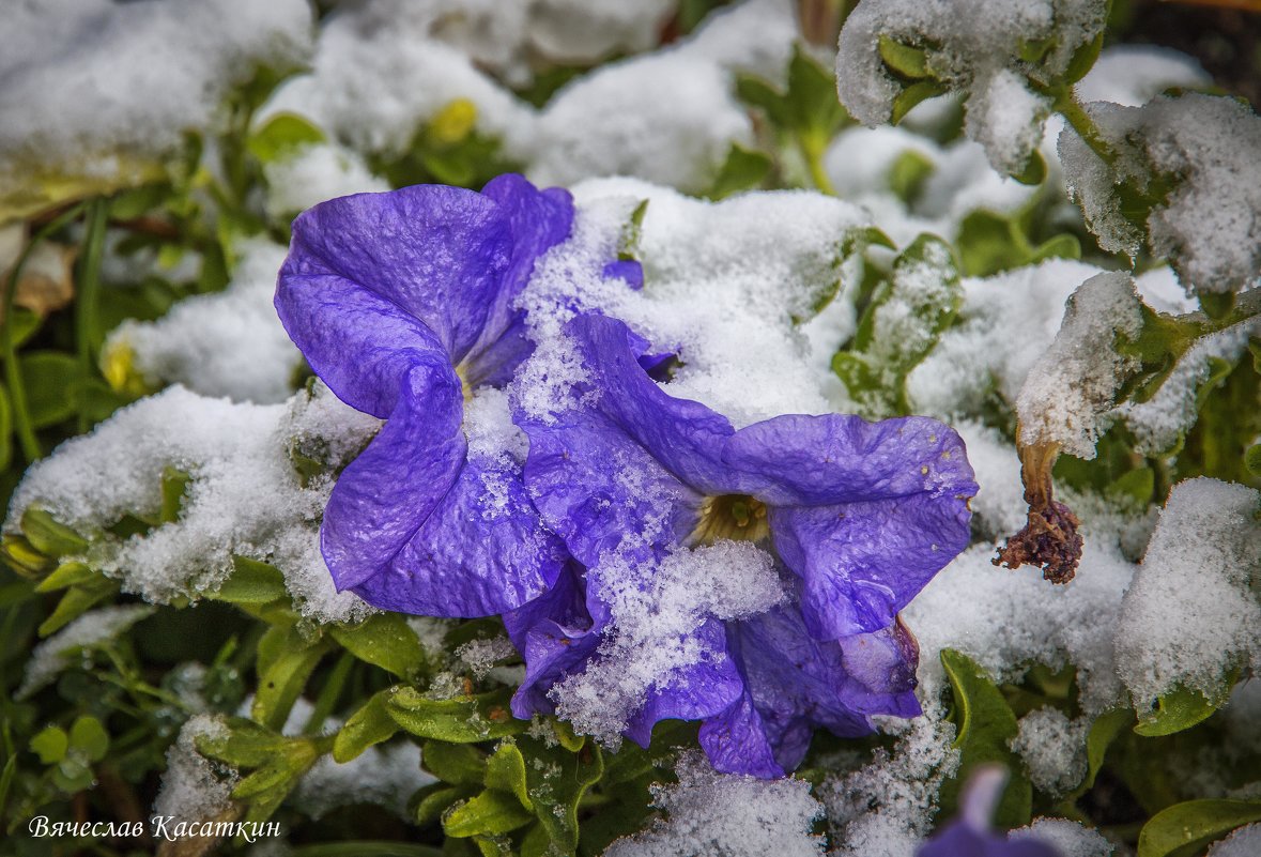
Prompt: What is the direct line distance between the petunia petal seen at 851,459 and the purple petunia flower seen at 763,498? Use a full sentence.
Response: Going straight from the petunia petal seen at 851,459 to the purple petunia flower seen at 763,498 covers 2.0 cm.

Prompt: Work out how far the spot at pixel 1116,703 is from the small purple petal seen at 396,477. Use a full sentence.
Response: The straight-line distance between the spot at pixel 1116,703 and the small purple petal seen at 396,477 is 12.2 cm.

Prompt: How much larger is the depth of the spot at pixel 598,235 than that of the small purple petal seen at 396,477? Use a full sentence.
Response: Compared with the small purple petal seen at 396,477, the spot at pixel 598,235 is farther from the lens by 4.1 cm.

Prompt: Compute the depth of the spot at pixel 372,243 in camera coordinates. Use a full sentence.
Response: The z-distance from the camera to the spot at pixel 372,243 is 23.7 cm.

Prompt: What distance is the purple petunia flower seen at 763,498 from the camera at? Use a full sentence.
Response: The depth of the purple petunia flower seen at 763,498 is 23.7 cm.

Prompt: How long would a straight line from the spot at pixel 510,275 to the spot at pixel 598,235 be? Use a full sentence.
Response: Measured point to point, the spot at pixel 510,275 and the spot at pixel 598,235 are 2.2 cm apart.

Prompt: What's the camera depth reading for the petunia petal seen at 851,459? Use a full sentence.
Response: The camera sees the petunia petal seen at 851,459 at a depth of 22.2 cm.

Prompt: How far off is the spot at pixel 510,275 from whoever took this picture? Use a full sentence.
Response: The spot at pixel 510,275 has a depth from the camera of 25.3 cm.

